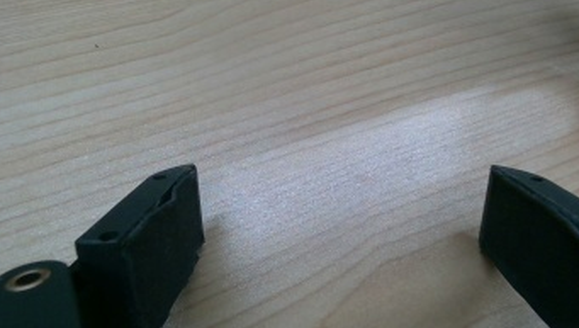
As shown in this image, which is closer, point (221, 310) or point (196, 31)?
point (221, 310)

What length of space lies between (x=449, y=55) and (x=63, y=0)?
0.15 meters

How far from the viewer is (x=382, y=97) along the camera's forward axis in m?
0.13

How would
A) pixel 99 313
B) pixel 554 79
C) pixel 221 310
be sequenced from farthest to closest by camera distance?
pixel 554 79 → pixel 221 310 → pixel 99 313

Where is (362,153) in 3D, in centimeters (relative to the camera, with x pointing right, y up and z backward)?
(2.3, 0.3, -11.6)

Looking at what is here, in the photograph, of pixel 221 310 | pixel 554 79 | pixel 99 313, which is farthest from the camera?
pixel 554 79

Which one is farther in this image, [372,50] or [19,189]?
[372,50]

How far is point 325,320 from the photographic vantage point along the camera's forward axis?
0.09 m

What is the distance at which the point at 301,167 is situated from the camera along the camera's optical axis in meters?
0.11

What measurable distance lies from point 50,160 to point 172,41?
5.9cm

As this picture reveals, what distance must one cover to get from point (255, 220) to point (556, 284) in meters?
0.07

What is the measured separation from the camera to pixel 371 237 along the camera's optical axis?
0.337ft

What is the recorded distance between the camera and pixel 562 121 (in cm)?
11.9

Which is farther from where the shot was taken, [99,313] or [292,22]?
[292,22]

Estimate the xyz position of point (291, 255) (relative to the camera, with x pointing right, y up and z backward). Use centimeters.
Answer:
(0.1, -2.5, -10.1)

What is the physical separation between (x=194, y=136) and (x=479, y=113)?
0.313ft

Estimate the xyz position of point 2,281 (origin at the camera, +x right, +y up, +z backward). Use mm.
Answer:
(-44, -18, -59)

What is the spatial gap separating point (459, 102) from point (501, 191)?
0.175ft

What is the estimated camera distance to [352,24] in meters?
0.14

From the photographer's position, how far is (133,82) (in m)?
0.13

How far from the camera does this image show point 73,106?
0.13 m

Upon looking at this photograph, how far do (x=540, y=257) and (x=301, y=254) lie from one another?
5.6cm

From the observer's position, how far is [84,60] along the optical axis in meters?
0.14
